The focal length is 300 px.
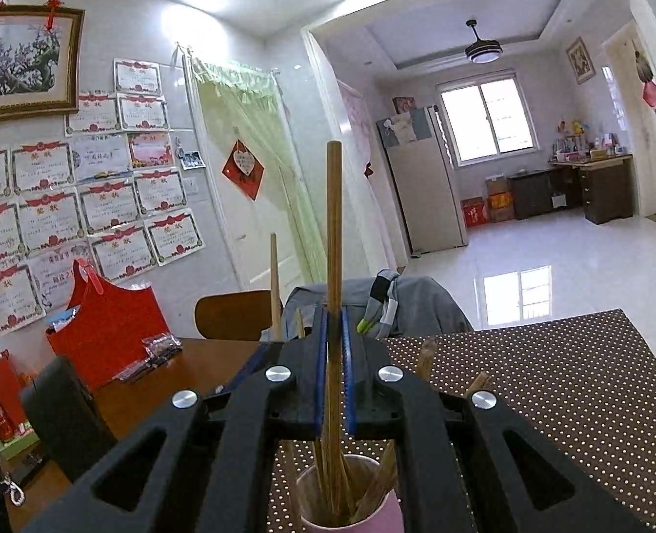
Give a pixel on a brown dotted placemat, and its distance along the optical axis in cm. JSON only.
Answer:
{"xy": [552, 403], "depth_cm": 26.4}

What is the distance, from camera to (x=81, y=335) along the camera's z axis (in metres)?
0.611

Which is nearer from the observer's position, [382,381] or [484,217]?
[382,381]

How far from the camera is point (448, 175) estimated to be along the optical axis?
303.0 centimetres

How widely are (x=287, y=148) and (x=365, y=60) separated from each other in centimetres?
172.3

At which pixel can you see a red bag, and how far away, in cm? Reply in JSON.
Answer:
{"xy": [109, 325], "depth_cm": 70.0}

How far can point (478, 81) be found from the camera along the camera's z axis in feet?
9.983

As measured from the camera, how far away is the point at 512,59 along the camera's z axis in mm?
2673

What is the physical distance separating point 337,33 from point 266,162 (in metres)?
1.281

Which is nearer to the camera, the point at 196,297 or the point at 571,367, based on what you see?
the point at 571,367

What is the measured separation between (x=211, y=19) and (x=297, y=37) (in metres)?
0.732

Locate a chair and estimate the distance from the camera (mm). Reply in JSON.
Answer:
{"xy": [229, 314], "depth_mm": 1002}

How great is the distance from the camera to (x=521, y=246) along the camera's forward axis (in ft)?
8.395

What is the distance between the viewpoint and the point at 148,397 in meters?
0.554

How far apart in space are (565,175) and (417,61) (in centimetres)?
237.9

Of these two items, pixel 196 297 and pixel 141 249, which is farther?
pixel 196 297

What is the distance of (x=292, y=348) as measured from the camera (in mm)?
101

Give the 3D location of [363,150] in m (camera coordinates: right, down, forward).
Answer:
(0.323, -1.050, 2.591)

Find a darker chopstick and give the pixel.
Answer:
[333, 231]

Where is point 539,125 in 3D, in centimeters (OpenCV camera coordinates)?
(272.8, -175.2, 285.8)

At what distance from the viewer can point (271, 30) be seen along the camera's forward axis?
6.223ft
